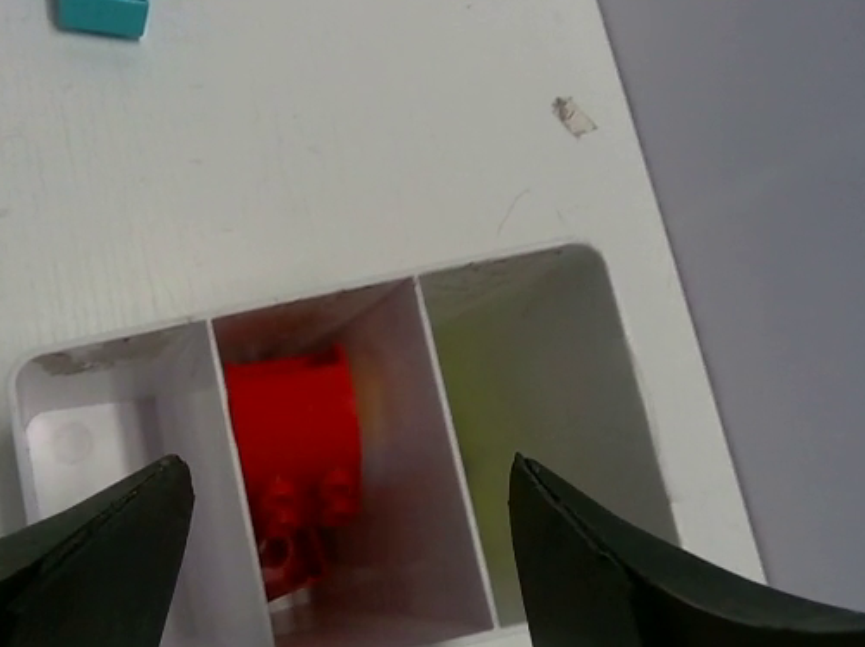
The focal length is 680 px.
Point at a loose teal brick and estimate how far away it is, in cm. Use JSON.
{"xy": [104, 0], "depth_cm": 25.6}
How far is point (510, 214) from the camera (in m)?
0.352
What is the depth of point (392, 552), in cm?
20.5
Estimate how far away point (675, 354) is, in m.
0.386
